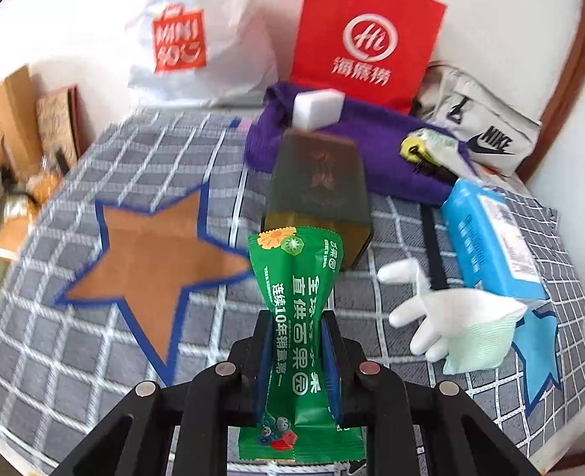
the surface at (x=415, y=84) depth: 0.371 m
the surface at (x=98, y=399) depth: 0.119 m
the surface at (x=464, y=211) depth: 0.251 m
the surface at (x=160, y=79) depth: 0.308 m
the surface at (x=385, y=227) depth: 0.267 m
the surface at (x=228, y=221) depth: 0.235 m
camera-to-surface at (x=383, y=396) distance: 0.062 m
